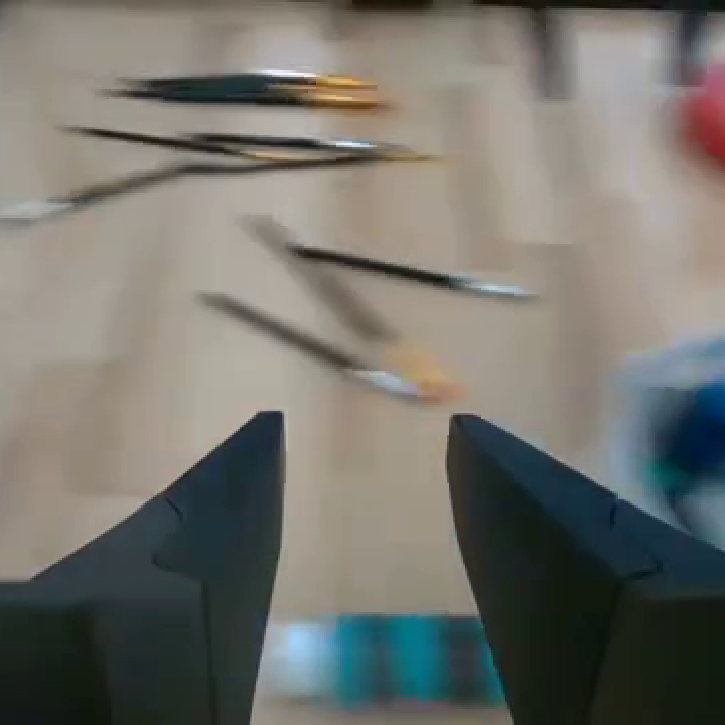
- How far must the end effector move forward until its tips are level with the brushes at <321, 276>? Report lengths in cm.
- About 29.0 cm.
- Whether the fallen bottle at <393, 655> is to the gripper's right. (Y/N)
- Y.
- Is the fallen bottle at <393, 655> beyond where the jaws end up after a 4 cm advance along their pointing direction? (Y/N)
- Y.
- how much do we shift the wrist sideways to center the fingers on the brushes at <321, 276>
Report lengths in cm.
- 0.8 cm left.
